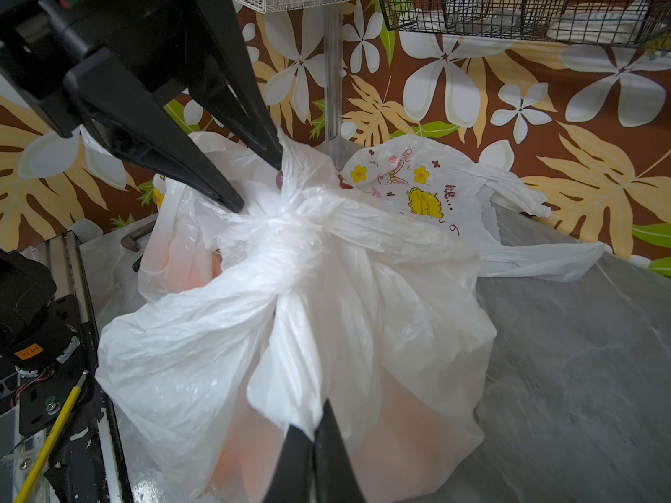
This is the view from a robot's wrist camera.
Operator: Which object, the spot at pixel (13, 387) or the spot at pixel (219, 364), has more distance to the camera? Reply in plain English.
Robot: It's the spot at pixel (13, 387).
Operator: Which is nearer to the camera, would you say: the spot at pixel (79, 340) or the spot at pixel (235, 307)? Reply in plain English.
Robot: Looks like the spot at pixel (235, 307).
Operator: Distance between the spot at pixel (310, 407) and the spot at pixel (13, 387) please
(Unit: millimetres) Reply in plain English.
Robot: It's about 473mm.
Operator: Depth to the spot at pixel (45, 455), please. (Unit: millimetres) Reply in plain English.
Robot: Depth: 269mm.
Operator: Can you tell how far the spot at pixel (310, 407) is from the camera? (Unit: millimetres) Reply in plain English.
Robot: I'd say 83mm.
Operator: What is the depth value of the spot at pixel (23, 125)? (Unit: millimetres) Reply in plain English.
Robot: Maybe 432mm.
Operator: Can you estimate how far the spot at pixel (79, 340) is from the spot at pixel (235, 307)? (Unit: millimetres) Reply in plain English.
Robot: Just about 432mm.
